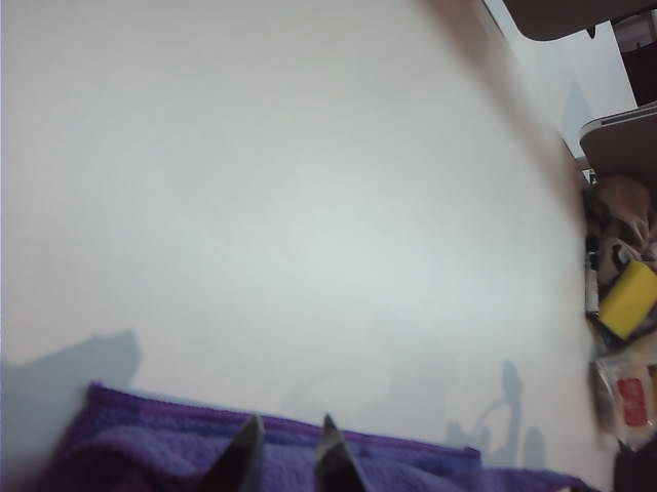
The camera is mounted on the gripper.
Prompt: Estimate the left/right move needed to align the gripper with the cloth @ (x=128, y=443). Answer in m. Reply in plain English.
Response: The lateral offset of the cloth @ (x=128, y=443) from the gripper fingertips is 0.057 m to the left.

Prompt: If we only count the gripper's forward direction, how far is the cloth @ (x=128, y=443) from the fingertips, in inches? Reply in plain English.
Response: Along the tool axis, the cloth @ (x=128, y=443) sits beyond the tool tip by 1.4 in.

